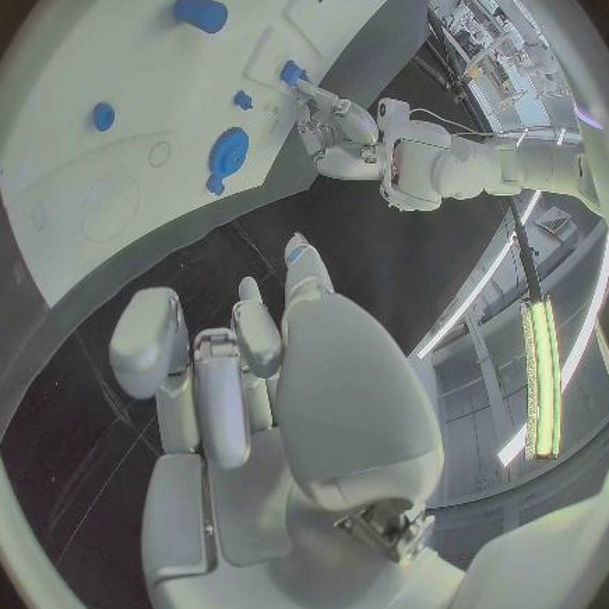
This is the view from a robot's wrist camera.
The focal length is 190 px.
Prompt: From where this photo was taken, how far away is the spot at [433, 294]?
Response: 100.4 cm

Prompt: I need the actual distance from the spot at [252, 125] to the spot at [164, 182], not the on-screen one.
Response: 13.5 cm

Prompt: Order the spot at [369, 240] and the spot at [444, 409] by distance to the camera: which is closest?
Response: the spot at [369, 240]

